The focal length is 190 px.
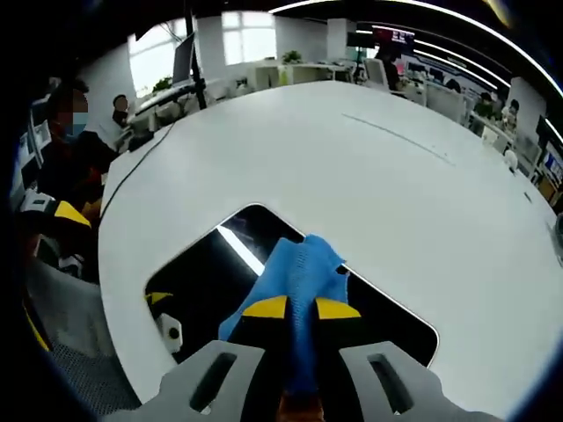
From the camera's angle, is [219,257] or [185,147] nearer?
[219,257]

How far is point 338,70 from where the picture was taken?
2969 millimetres

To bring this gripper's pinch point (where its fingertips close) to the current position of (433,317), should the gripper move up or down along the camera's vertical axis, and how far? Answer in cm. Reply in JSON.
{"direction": "down", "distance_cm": 3.3}

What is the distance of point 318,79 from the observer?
3218mm

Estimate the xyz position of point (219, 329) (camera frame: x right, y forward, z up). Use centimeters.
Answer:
(-5.3, 10.9, -8.3)

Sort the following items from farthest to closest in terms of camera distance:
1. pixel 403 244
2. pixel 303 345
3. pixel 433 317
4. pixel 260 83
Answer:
pixel 260 83
pixel 403 244
pixel 433 317
pixel 303 345

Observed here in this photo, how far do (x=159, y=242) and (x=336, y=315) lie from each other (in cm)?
19.7

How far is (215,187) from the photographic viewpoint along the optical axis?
0.228 meters

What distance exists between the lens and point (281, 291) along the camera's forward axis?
0.113 meters

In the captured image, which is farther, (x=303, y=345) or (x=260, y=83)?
(x=260, y=83)

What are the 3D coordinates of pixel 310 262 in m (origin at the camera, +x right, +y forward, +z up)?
(0.012, 0.118, -0.031)

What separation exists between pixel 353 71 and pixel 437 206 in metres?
4.275

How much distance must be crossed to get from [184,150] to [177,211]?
0.617 feet

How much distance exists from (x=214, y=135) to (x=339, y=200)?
1.009ft

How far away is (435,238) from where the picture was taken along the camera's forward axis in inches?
6.31

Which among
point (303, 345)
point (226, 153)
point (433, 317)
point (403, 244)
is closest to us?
point (303, 345)

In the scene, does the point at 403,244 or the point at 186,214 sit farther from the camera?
the point at 186,214

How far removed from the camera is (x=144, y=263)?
15.3 cm

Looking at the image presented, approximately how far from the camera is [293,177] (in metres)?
0.233

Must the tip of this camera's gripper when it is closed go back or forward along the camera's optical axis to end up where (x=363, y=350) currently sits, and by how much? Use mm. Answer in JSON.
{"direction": "back", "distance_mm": 74}

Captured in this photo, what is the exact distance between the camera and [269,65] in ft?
10.131

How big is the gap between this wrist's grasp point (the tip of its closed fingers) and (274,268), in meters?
0.030

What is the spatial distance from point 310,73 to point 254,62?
147.0 cm

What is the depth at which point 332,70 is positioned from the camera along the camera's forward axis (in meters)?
2.843

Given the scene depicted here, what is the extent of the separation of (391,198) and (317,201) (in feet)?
0.309

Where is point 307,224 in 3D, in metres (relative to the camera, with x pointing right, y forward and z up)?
(0.015, 0.182, -0.009)

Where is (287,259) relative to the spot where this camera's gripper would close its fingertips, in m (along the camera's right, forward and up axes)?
(-0.015, 0.002, 0.024)
